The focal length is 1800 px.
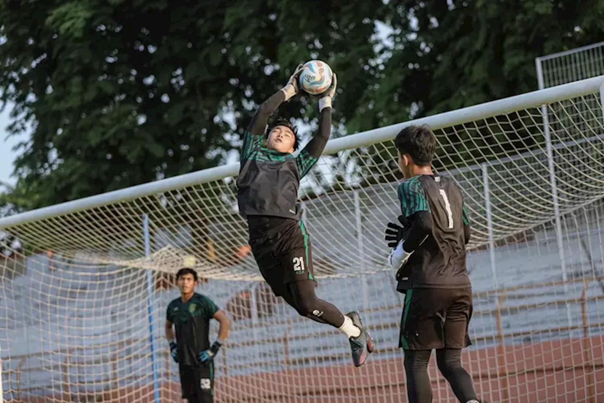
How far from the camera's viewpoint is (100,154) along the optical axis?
29.8m

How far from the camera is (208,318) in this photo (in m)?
16.7

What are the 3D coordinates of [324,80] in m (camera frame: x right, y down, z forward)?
(0.13, -0.71, 10.54)

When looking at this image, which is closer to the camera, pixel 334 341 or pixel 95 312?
pixel 334 341

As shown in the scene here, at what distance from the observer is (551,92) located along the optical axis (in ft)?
36.6

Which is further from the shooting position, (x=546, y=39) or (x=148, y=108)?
(x=148, y=108)

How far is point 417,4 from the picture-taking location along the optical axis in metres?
27.8

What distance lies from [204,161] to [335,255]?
514 inches

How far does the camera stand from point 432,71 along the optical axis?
88.2 ft

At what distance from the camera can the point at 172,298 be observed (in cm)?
2527

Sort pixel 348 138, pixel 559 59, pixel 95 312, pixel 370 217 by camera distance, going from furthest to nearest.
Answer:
pixel 95 312 → pixel 559 59 → pixel 370 217 → pixel 348 138

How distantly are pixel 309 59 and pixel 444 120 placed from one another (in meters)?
15.5

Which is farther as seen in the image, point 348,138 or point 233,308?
point 233,308

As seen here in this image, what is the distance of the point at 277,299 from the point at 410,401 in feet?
45.9

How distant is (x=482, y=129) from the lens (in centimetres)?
2012

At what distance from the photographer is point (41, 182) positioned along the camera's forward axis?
3034cm

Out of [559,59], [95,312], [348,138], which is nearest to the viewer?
[348,138]

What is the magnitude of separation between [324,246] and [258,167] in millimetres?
7403

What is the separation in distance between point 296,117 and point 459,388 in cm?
2424

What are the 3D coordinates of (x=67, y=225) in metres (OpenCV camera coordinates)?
(-2.28, 0.23, 17.52)

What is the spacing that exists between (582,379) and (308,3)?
13.2 metres

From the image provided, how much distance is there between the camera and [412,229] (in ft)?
28.7

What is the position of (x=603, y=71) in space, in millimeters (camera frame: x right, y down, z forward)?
(3429, -1480, 20422)
